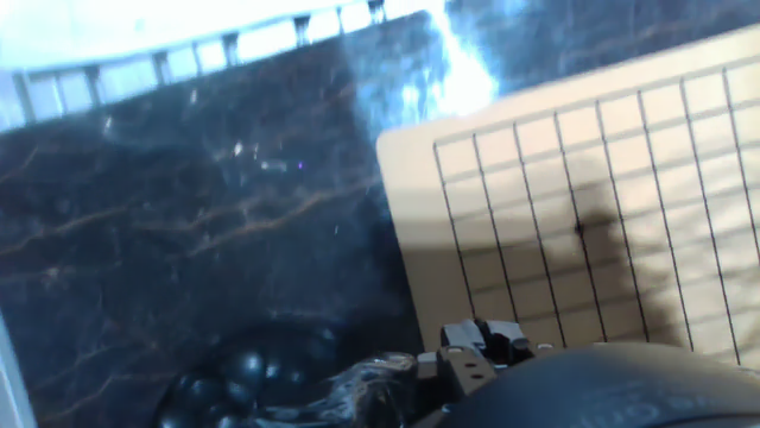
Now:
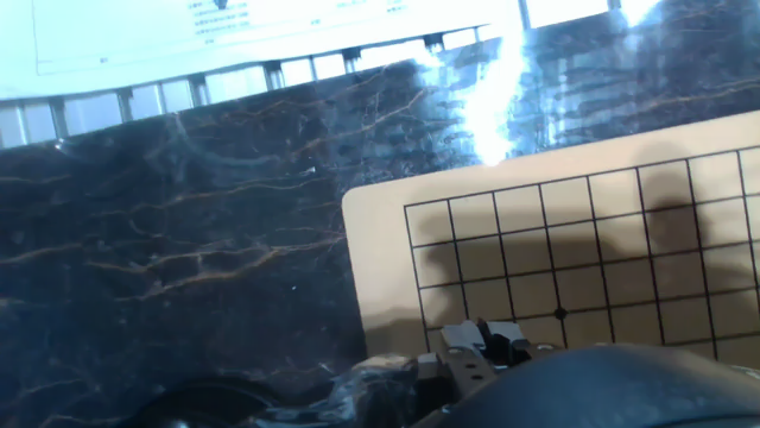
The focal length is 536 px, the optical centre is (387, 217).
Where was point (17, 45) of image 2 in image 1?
[43, 21]
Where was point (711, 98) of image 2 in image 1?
[699, 25]
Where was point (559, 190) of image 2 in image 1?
[573, 118]
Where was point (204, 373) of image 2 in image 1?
[258, 317]
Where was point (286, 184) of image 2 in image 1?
[322, 134]
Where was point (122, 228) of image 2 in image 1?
[166, 189]
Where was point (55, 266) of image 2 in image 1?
[101, 231]
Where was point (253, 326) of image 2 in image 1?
[301, 268]
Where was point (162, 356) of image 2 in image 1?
[215, 305]
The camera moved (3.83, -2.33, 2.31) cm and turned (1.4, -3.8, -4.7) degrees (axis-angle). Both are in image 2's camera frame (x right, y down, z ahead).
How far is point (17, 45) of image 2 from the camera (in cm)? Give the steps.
In image 1: (43, 21)
Lens distortion: small
Corrected for the turn = (43, 21) rotated by (-1.4, 3.8, 4.7) degrees = (110, 18)
Shift in x = 110 − 17 = 93 px
Pixels from centre = 110 − 387 = -277 px
Depth = (focal length × move right − pixels from centre × move ahead) / shift = (536 × 3.83 − (-277) × 2.31) / 93 = (2052.88 − (-639.87)) / 93 = 2692.75 / 93 = 29.0 cm
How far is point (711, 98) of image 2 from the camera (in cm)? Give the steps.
In image 1: (699, 25)
Lens distortion: small
Corrected for the turn = (699, 25) rotated by (-1.4, 3.8, 4.7) degrees = (761, 60)
Shift in x = 761 − 711 = 50 px
Pixels from centre = 761 − 387 = 374 px
Depth = (focal length × move right − pixels from centre × move ahead) / shift = (536 × 3.83 − 374 × 2.31) / 50 = (2052.88 − 863.94) / 50 = 1188.94 / 50 = 23.8 cm
